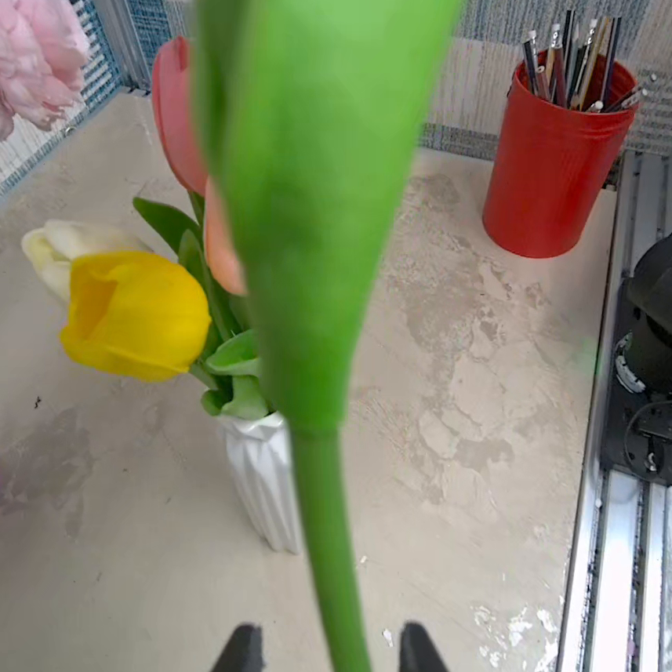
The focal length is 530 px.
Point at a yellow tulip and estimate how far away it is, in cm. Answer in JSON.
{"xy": [136, 317], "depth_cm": 13.4}
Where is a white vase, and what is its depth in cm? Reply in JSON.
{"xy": [257, 441], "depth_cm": 27.8}
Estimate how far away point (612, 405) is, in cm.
44.9
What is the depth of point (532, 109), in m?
0.457
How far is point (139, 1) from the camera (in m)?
0.760
